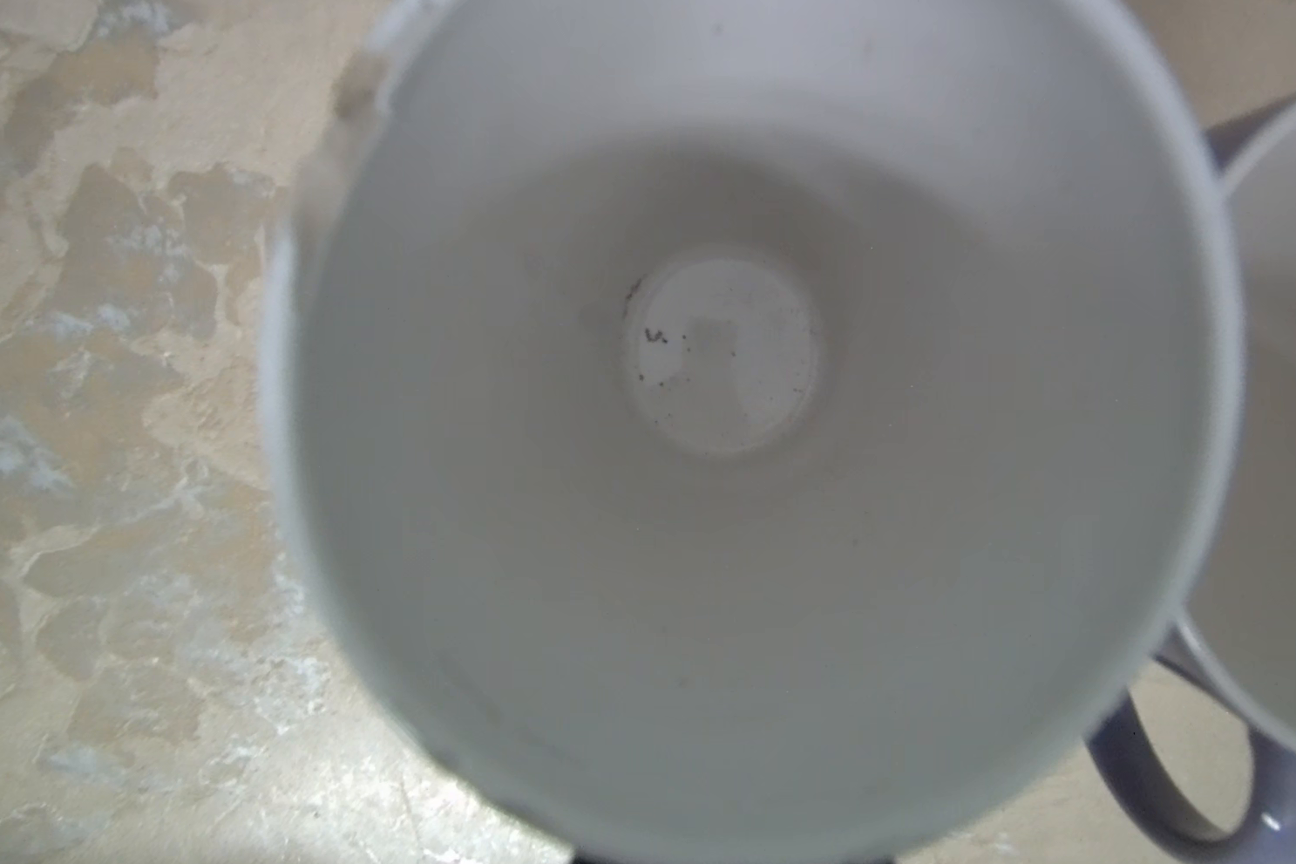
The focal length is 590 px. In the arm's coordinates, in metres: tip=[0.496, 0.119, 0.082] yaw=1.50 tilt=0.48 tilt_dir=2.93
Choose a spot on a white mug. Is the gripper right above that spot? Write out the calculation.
White mug: at (751, 347)
Going straight down, the gripper lands at: (704, 573)
Gap right in the image ≈ 0.011 m
Gap up in the image ≈ 0.056 m
Image right, in the arm's axes = (cos(yaw), sin(yaw)) = (cos(1.50), sin(1.50)) = (0.071, 0.997)
Image up, in the arm's axes = (-sin(yaw), cos(yaw)) = (-0.997, 0.071)
Move = gap right * image right + gap up * image up = 0.011 * (0.071, 0.997) + 0.056 * (-0.997, 0.071) = (-0.055, 0.015) m
Target = tip + move = (0.496, 0.119) + (-0.055, 0.015) = (0.441, 0.134) m
Distance to move = sqrt((-0.055)^2 + 0.015^2) = 0.057 m
Lined up (within 0.02 m)? 0.057 >= 0.02, so no
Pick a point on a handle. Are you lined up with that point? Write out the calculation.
Handle: at (1286, 826)
Going straight down, the gripper lands at: (704, 573)
Gap right in the image ≈ 0.087 m
Gap up in the image ≈ -0.017 m
Image right, in the arm's axes = (cos(yaw), sin(yaw)) = (cos(1.50), sin(1.50)) = (0.071, 0.997)
Image up, in the arm's axes = (-sin(yaw), cos(yaw)) = (-0.997, 0.071)
Move = gap right * image right + gap up * image up = 0.087 * (0.071, 0.997) + (-0.017) * (-0.997, 0.071) = (0.023, 0.086) m
Target = tip + move = (0.496, 0.119) + (0.023, 0.086) = (0.519, 0.205) m
Distance to move = sqrt(0.023^2 + 0.086^2) = 0.089 m
Lined up (within 0.02 m)? 0.089 >= 0.02, so no
